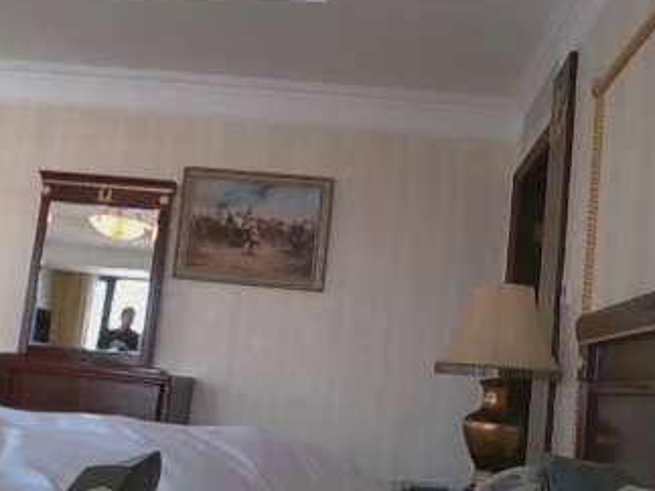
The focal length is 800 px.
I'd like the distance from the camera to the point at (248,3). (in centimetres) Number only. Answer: 343.6
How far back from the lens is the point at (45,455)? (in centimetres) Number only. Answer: 114.5
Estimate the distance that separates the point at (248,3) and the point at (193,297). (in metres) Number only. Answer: 1.512
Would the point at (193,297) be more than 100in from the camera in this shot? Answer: yep
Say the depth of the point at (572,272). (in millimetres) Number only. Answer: 2719
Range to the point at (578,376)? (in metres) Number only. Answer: 2.216
